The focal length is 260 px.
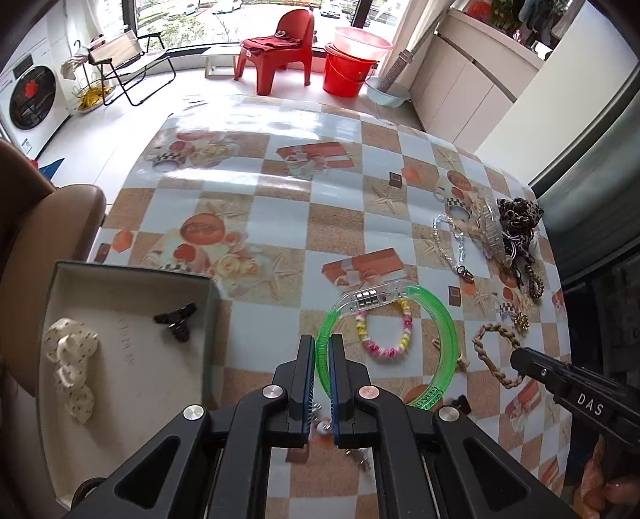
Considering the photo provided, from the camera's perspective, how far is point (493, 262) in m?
0.321

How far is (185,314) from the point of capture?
0.675 ft

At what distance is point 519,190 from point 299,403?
23.75 inches

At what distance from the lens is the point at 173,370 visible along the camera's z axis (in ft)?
0.617

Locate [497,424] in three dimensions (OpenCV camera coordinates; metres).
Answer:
(0.230, 0.207, 0.217)

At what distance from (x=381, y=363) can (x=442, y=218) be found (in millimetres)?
223

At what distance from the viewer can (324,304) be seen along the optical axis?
0.813 feet

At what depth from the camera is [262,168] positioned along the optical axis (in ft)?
1.003

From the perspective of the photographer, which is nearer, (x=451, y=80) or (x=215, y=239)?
(x=215, y=239)

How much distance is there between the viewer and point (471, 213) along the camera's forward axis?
1.151ft

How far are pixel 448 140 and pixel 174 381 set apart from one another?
4.475ft

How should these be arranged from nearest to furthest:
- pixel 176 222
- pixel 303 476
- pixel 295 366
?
pixel 295 366 → pixel 303 476 → pixel 176 222

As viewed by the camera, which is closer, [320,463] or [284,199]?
[320,463]

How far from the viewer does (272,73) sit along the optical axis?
46.96 inches

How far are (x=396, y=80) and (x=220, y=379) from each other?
1.943m

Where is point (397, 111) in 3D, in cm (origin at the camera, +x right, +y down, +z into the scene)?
(51.3, -100.8, 146.5)

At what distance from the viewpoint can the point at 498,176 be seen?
415mm

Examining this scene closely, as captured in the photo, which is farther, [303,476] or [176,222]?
[176,222]

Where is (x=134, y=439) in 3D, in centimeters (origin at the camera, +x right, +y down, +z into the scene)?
(-17.8, 16.5, 14.6)

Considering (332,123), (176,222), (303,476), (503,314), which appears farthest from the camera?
(332,123)

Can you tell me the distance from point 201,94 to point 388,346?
5.637 feet

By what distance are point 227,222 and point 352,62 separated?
1.464 m

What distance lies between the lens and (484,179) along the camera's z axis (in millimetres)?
395
